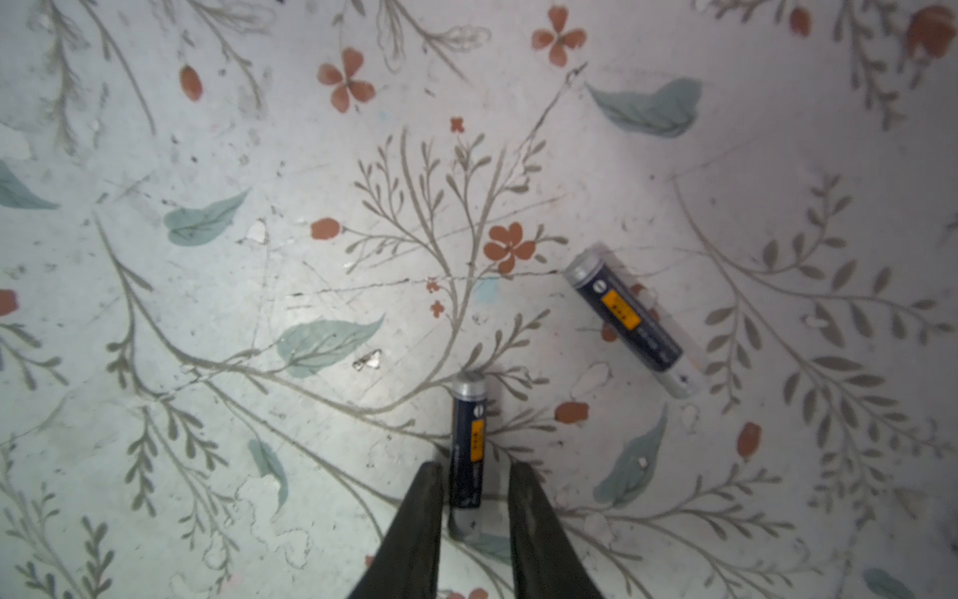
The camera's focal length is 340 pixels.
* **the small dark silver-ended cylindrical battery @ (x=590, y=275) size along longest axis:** 1.9 in.
